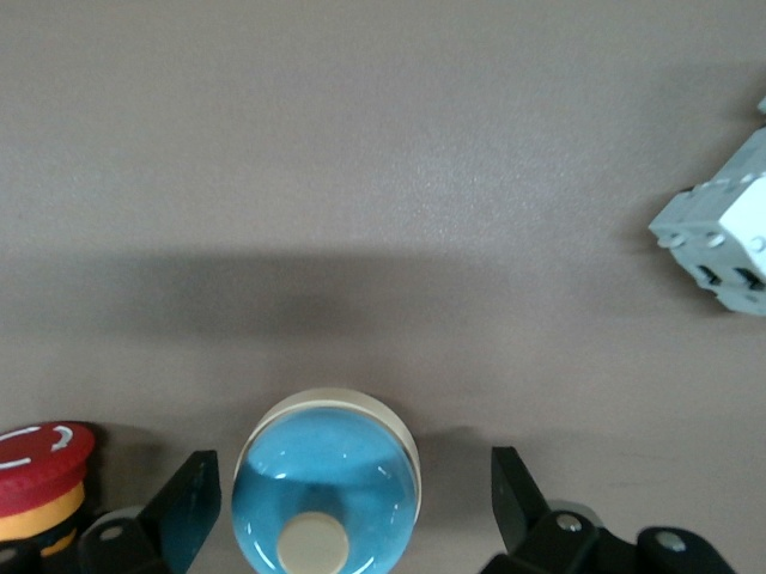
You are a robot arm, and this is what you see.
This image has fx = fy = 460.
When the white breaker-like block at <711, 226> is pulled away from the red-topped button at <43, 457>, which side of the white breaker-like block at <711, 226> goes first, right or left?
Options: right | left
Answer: right
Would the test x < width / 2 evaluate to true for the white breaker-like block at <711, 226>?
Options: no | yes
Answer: no
